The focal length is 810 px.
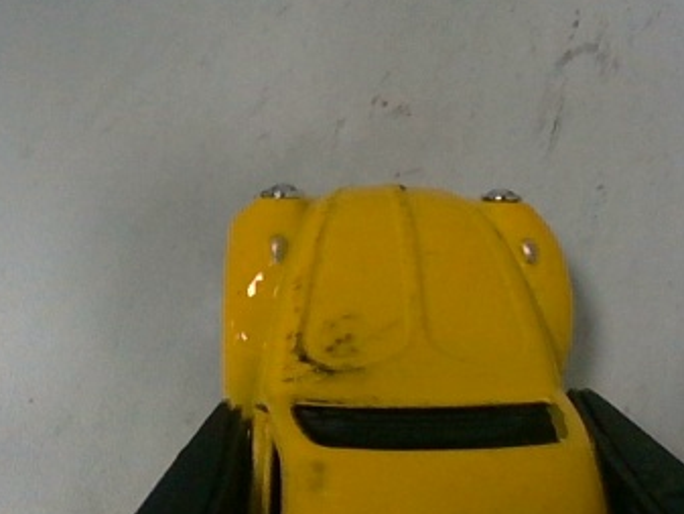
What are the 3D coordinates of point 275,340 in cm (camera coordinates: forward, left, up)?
(9.4, 0.8, -1.0)

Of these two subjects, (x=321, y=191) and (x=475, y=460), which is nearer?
(x=475, y=460)

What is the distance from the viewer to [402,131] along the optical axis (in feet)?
0.437

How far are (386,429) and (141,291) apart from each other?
4.9 cm

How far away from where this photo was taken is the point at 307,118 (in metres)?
0.131

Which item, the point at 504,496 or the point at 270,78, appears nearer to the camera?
the point at 504,496

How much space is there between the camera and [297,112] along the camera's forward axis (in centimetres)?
13.1

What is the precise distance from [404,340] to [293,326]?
0.013 meters

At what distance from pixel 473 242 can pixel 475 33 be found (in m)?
0.053

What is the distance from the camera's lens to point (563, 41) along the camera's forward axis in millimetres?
143

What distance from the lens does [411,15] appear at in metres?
0.140

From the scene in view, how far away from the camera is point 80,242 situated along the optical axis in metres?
0.120

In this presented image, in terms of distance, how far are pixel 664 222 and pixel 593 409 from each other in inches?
2.05

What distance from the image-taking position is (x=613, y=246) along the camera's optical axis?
13.2 centimetres

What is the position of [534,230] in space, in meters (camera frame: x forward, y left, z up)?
(0.111, -0.026, 0.004)

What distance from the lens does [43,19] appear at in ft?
0.426

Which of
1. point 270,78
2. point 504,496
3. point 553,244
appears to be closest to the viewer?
point 504,496

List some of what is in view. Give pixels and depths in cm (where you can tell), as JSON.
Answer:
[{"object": "dark window", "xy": [427, 429]}, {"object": "black scuff", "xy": [331, 334], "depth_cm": 9.3}]
